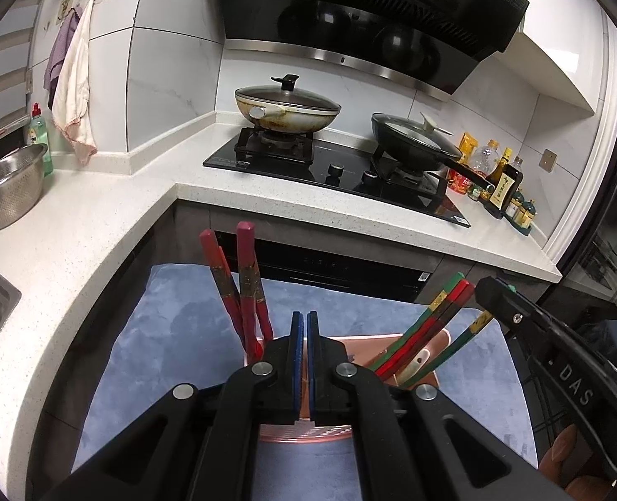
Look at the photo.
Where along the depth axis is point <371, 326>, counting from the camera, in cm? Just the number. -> 38.4
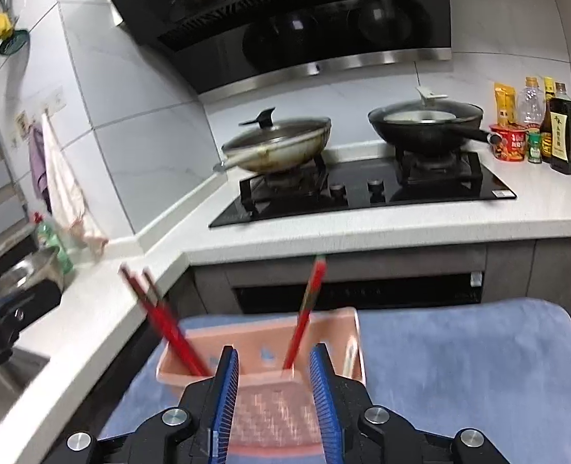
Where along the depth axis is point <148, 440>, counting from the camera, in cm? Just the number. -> 6.0
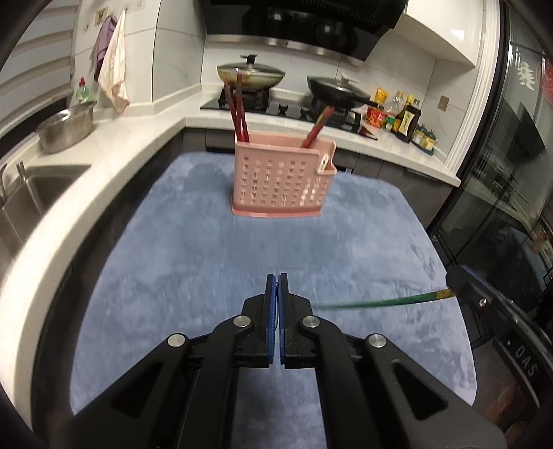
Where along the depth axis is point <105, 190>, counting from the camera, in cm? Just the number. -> 30.8
